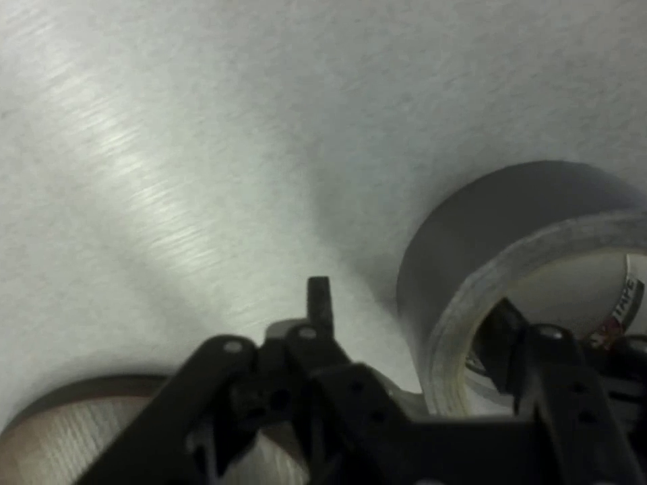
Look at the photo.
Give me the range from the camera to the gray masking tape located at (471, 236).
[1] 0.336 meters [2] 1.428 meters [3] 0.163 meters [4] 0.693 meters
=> [3] 0.163 meters
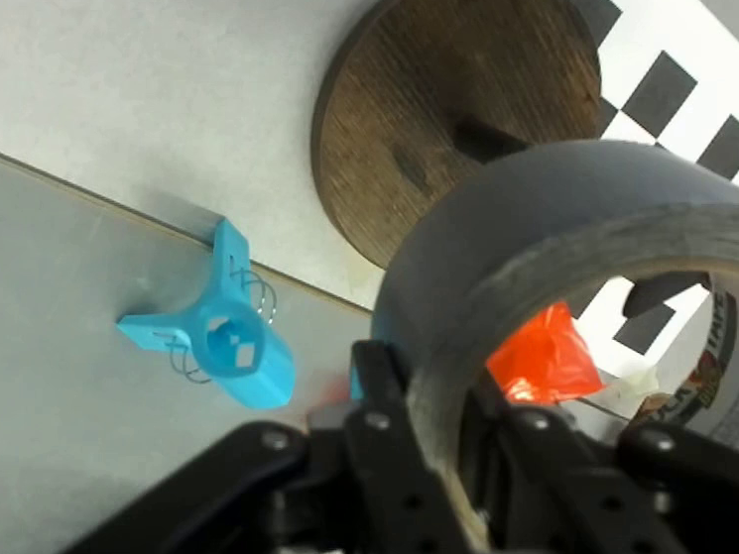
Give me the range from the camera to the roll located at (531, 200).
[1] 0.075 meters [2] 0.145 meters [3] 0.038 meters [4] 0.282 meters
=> [2] 0.145 meters
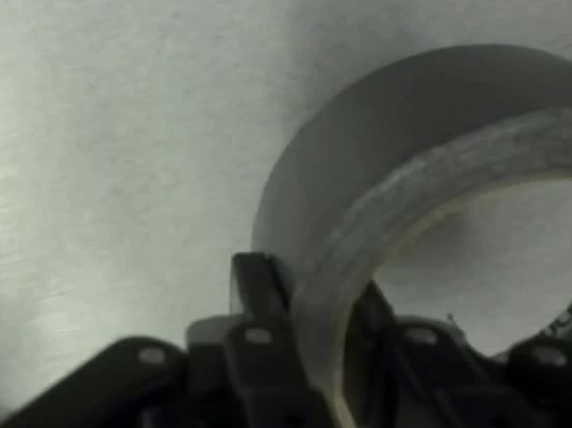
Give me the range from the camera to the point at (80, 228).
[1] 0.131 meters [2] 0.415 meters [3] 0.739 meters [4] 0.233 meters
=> [4] 0.233 meters
